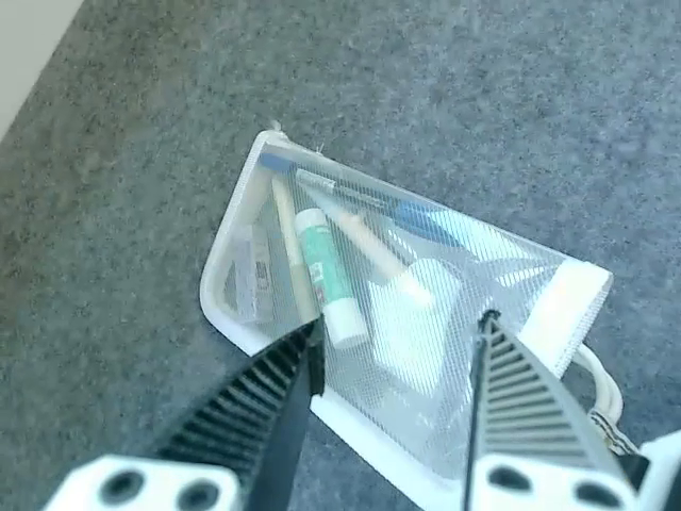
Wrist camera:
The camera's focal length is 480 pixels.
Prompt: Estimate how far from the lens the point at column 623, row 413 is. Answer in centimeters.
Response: About 25.4 cm.

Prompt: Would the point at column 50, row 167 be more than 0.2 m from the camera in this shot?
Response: Yep

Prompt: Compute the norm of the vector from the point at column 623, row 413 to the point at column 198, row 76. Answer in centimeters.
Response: Best guess: 33.2 cm.

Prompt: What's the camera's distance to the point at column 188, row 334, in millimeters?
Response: It's 312 mm away.

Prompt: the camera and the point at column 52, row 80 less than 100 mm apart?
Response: Nope

